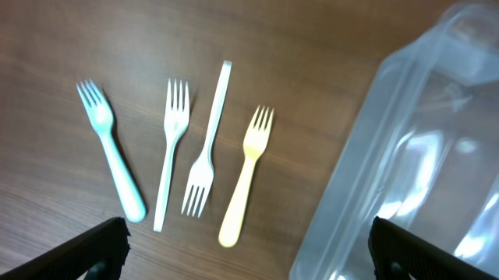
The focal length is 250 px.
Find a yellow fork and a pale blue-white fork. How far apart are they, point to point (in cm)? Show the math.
Yellow fork: pixel (259, 129), depth ≈ 28.3 cm
Pale blue-white fork: pixel (96, 104), depth ≈ 27.4 cm
Difference across the image ≈ 18.0 cm
Depth difference = 28.3 − 27.4 = 0.9 cm
Total distance = √(difference across the image² + depth difference²) = √(18.0² + 0.9²) = 18.0 cm
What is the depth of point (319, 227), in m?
0.292
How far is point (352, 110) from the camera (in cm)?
28.7
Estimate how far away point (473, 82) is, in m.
0.282
